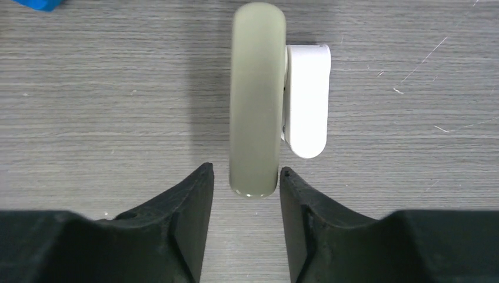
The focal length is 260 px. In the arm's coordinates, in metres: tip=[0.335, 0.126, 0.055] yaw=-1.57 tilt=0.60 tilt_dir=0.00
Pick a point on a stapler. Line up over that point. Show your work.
Stapler: pixel (256, 100)
Going straight down, the gripper lands at: (245, 171)
Error right in the picture: about 0.005 m
Error up in the picture: about 0.041 m
Picture right, in the arm's axes = (cos(yaw), sin(yaw)) = (cos(-1.57), sin(-1.57)) = (0.001, -1.000)
Picture up, in the arm's axes = (-sin(yaw), cos(yaw)) = (1.000, 0.001)
Move = error right * picture right + error up * picture up = 0.005 * (0.001, -1.000) + 0.041 * (1.000, 0.001) = (0.041, -0.005) m
New position = tip + move = (0.335, 0.126) + (0.041, -0.005) = (0.376, 0.121) m
Distance to move = sqrt(0.041^2 + (-0.005)^2) = 0.041 m
Lined up already (within 0.02 m)? 0.041 >= 0.02, so no
